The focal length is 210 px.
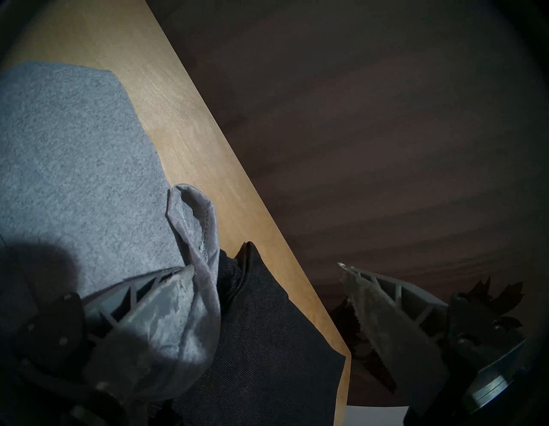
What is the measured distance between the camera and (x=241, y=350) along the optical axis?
18.4 centimetres

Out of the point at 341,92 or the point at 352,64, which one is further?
the point at 341,92

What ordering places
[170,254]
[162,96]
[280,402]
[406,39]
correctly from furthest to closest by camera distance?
[406,39] → [280,402] → [162,96] → [170,254]

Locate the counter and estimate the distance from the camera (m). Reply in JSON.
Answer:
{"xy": [189, 118], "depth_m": 0.220}

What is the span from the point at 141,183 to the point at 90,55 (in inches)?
4.83

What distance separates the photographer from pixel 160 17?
1.926 feet

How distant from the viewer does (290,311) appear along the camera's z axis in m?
0.279

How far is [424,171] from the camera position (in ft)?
2.255

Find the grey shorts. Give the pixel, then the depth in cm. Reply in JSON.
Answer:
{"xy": [74, 163], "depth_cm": 10.2}

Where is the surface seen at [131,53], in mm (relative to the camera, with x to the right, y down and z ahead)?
(-133, -151, 164)

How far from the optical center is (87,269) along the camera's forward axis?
88 mm

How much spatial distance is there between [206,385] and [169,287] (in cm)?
10.9

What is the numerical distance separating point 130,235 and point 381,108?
751mm

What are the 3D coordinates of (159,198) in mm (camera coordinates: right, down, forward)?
(-82, -10, 149)

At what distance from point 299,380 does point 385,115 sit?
0.738 metres

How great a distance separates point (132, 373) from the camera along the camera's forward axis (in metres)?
0.055

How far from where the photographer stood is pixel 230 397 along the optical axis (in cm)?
16.2

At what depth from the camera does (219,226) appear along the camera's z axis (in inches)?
8.96

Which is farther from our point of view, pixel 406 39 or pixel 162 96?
pixel 406 39
